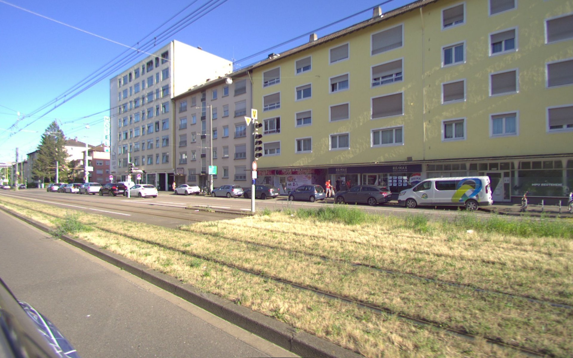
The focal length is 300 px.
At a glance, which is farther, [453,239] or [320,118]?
[320,118]

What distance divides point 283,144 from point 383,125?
38.0 feet

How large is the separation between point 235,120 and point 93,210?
24.6 m

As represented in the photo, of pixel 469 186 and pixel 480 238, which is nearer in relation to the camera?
pixel 480 238

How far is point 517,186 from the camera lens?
65.3 ft

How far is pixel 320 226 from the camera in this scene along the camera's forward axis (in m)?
9.64

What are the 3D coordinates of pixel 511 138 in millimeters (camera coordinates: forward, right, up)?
(20163, 15503, 2576)

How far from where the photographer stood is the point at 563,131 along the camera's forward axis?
1857 cm

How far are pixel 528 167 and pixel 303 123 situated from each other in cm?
1997

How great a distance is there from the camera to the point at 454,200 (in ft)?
60.2

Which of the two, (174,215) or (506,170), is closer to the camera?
(174,215)

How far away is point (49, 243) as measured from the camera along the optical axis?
25.3 ft

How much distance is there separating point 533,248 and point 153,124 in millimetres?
56510

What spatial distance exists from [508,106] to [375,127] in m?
9.44

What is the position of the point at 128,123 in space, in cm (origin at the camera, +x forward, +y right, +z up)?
(6136, -3173, 1086)

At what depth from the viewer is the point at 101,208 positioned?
1849 centimetres

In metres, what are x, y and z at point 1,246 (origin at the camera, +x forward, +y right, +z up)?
(7.47, -7.05, -1.66)

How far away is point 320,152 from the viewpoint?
30.4m

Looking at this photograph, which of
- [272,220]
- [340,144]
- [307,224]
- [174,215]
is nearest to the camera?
[307,224]

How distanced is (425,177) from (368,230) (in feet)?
57.1

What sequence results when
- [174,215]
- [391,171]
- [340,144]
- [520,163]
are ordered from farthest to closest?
[340,144] → [391,171] → [520,163] → [174,215]

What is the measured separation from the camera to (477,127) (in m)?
21.4

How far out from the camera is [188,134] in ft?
154
